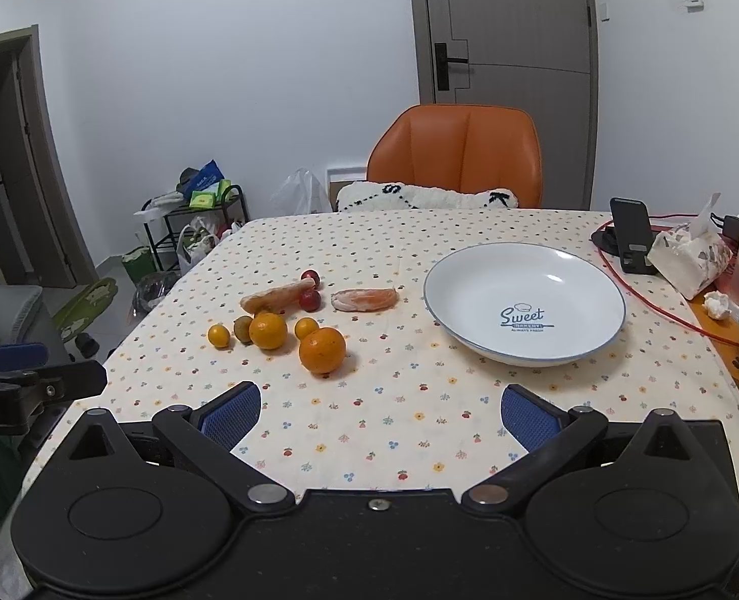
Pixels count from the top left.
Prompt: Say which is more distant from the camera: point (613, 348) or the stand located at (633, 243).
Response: The stand located at (633, 243).

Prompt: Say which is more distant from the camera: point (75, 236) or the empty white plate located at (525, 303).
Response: Point (75, 236).

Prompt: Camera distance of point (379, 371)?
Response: 33 cm.

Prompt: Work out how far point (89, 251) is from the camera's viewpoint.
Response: 221 cm.

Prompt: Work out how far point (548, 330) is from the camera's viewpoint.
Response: 34 cm.

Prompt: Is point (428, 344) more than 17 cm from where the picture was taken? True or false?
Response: True.

